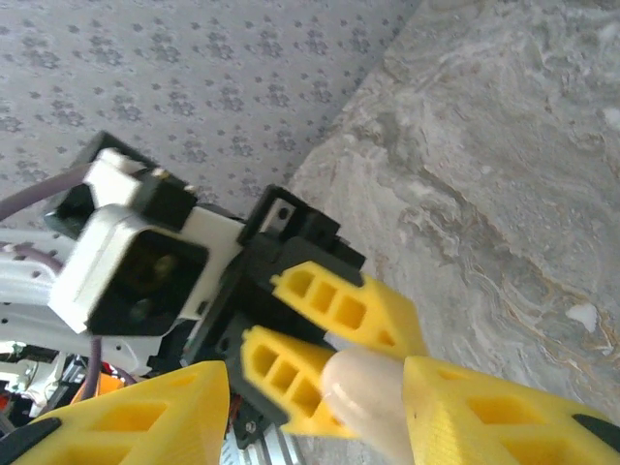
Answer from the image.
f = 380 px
Q: What distance is the point at (44, 129) from the camera at?
A: It's 0.591 metres away.
Q: Distance of the point at (94, 112) from the lens?
A: 0.605 metres or so.
Q: Depth ordering question: the point at (497, 286) in front of the point at (417, 112) relative to the camera?
A: yes
Q: am i right that the point at (302, 88) is further from camera than the point at (14, 142)
A: yes
Q: Using depth, how far is the point at (14, 142) from the point at (472, 143)?
A: That's roughly 0.667 metres.
Q: Work out how far the point at (417, 112) is from the point at (94, 112).
A: Straight line: 0.505 metres.
